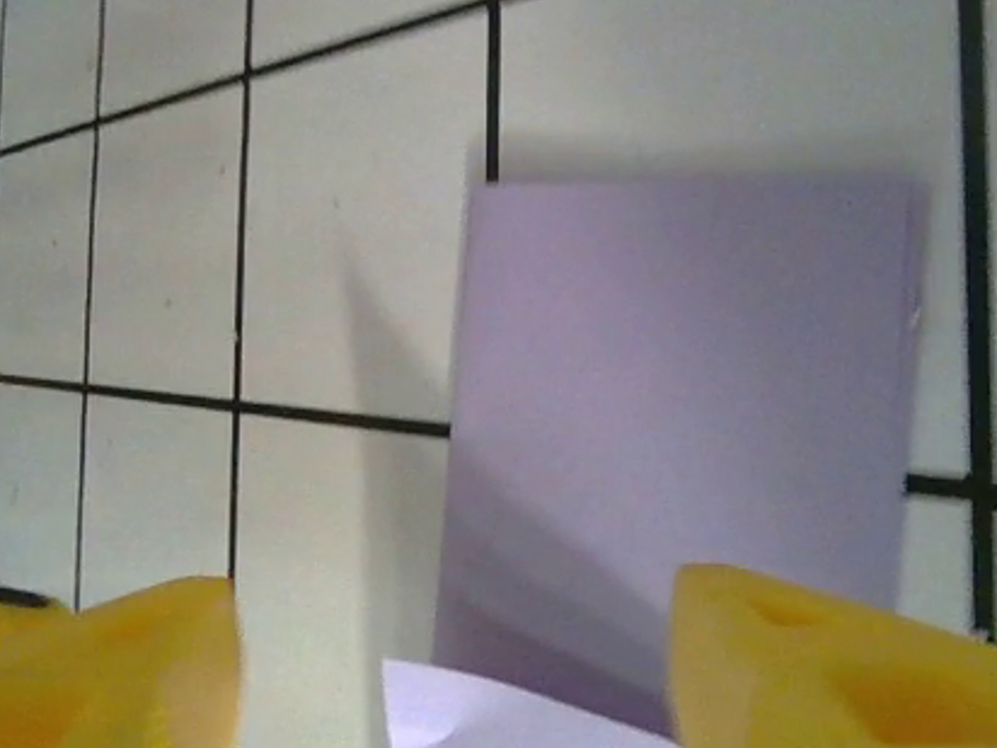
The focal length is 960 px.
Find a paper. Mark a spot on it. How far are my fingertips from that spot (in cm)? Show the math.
Where the fingertips would meet: pixel (448, 622), depth ≈ 9.3 cm
Paper: pixel (683, 354), depth ≈ 18.1 cm
Forward = object depth − fingertip depth = 18.1 − 9.3 = 8.8 cm
Right of the fingertips ≈ 4.7 cm
Down from the fingertips ≈ -1.8 cm
Straight-line distance = √(forward² + right² + down²) = √(8.8² + 4.7² + (-1.8)²) = 10.1 cm
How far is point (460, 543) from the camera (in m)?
0.218
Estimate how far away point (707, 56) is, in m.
0.182
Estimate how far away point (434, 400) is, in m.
0.227
